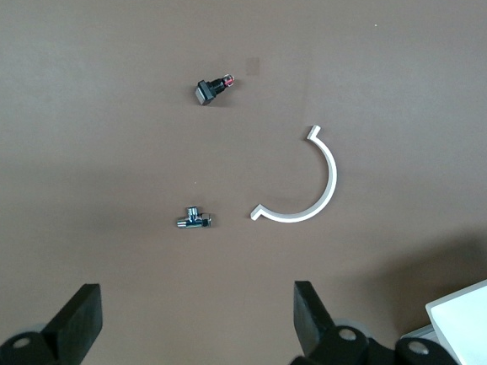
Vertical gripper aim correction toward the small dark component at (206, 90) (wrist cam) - Up
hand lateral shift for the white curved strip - Right: 165 millimetres
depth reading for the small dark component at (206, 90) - 516 millimetres
